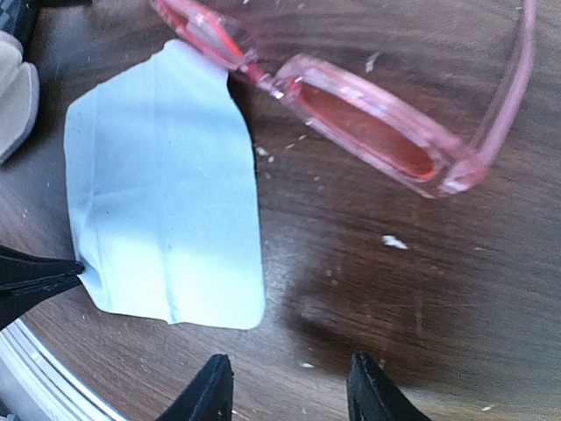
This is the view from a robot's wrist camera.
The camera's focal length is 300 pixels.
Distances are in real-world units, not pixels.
Estimate the distance that separates the spot at (70, 255) and the spot at (283, 93). No need to be exact. Don't use digits.
=> seven inches
If you measured from the camera, would the spot at (283, 93) or the spot at (70, 255) be closer?
=> the spot at (283, 93)
Say how far the spot at (226, 310) is from the spot at (113, 316). No need to be exact. Don't use digits.
=> three inches
Not the pixel distance, the real one: how far is the spot at (400, 396) from the spot at (166, 116)? No need to be exact. Don't use digits.
=> six inches
If I'm looking through this camera, how far away is the spot at (166, 116)? No need to be exact. Don't use digits.
=> five inches
